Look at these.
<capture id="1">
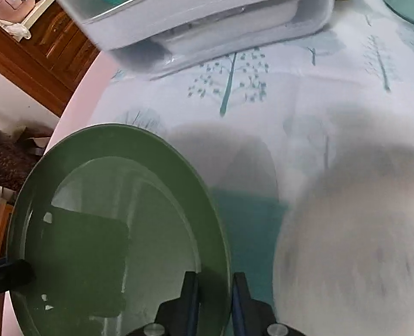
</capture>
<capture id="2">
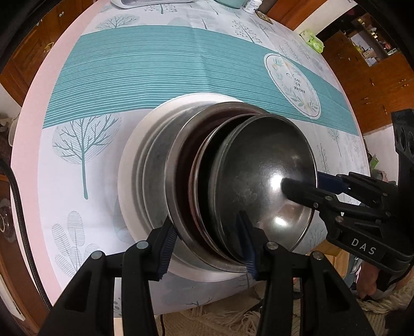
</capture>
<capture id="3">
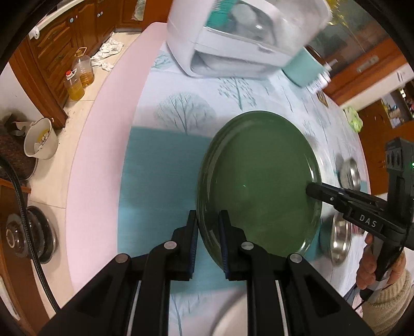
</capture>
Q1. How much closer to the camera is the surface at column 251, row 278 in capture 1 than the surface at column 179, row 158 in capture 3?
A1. 3.3 cm.

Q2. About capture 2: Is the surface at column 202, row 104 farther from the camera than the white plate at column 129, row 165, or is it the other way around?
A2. The surface at column 202, row 104.

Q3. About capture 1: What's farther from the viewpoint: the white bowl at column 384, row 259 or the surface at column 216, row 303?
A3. The white bowl at column 384, row 259.

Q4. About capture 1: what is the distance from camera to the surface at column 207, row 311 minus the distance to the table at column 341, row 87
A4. Around -9.8 cm.

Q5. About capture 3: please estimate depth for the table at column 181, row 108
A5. Around 22.6 cm.

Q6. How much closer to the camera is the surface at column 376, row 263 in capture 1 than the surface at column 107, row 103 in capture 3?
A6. 4.2 cm.

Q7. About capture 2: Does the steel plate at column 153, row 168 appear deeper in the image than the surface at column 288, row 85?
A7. Nope.

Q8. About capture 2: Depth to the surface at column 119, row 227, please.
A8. Around 12.3 cm.

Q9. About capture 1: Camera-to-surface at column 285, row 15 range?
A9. Around 24.7 cm.

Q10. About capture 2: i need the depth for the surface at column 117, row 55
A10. Around 15.2 cm.

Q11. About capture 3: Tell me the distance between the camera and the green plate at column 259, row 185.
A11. Around 14.0 cm.

